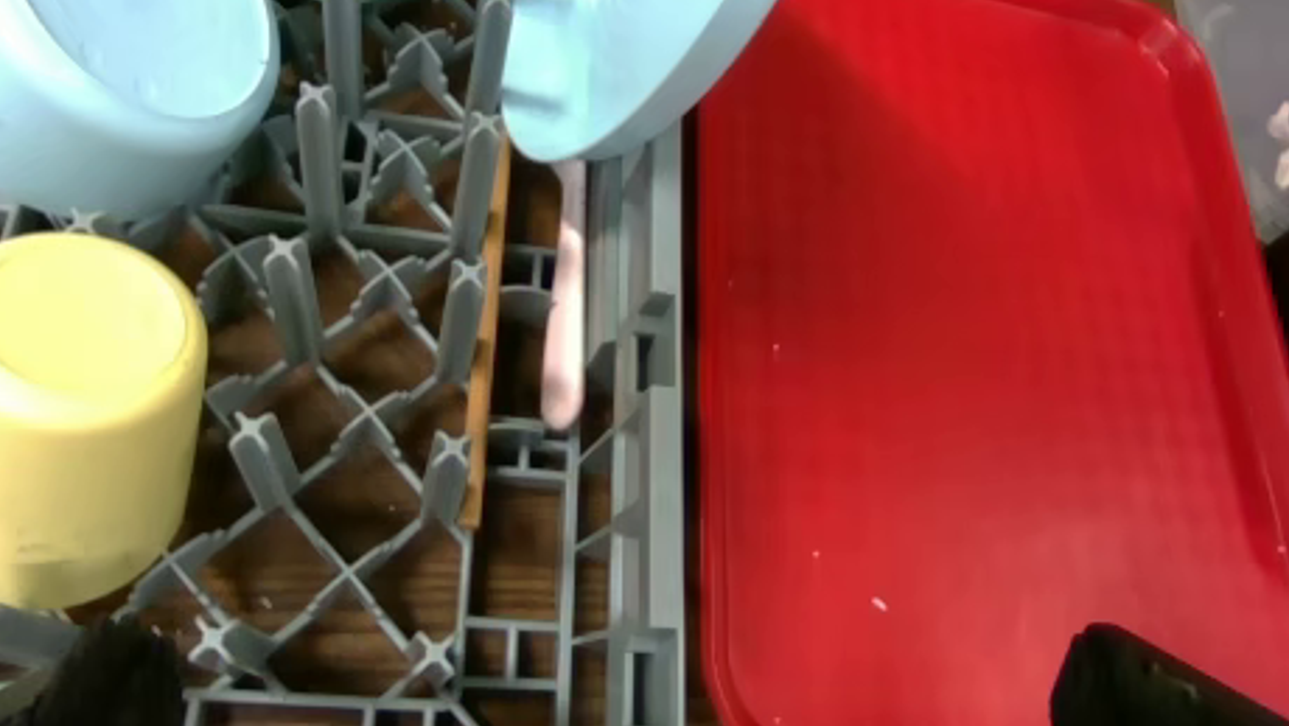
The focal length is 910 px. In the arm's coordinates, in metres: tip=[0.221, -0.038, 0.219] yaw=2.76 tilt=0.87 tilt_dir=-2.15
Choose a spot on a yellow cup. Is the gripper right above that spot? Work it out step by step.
Yellow cup: at (43, 416)
Where the gripper would land: (463, 710)
Offset right in the image ~ -0.103 m
Offset up in the image ~ 0.057 m
Image right, in the arm's axes = (cos(yaw), sin(yaw)) = (cos(2.76), sin(2.76)) = (-0.928, 0.372)
Image up, in the arm's axes = (-sin(yaw), cos(yaw)) = (-0.372, -0.928)
Move = offset right * image right + offset up * image up = -0.103 * (-0.928, 0.372) + 0.057 * (-0.372, -0.928) = (0.074, -0.091) m
Target = tip + move = (0.221, -0.038) + (0.074, -0.091) = (0.295, -0.129) m
Length of the move = sqrt(0.074**2 + (-0.091)**2) = 0.117 m
Lined up (within 0.02 m)? 0.117 >= 0.02, so no
